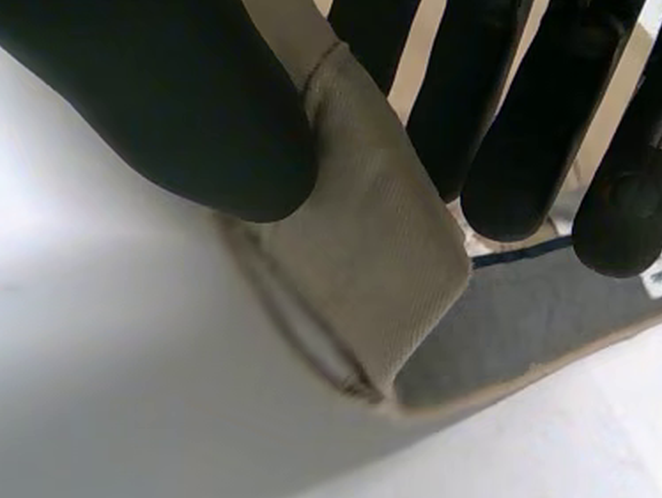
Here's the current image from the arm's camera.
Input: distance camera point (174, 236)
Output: Approximately 20.9 centimeters.
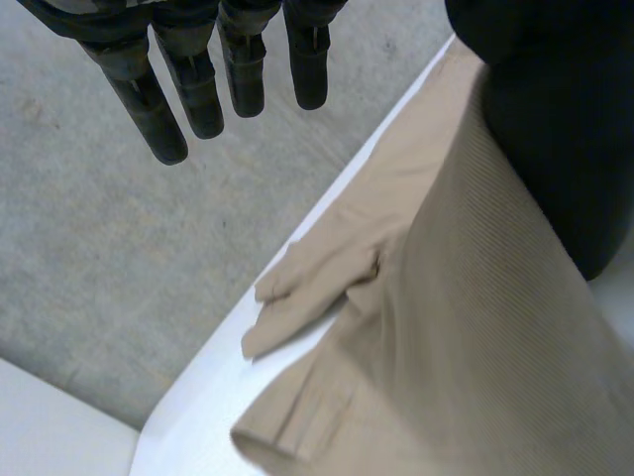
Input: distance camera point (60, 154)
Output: Approximately 56.8 centimeters.
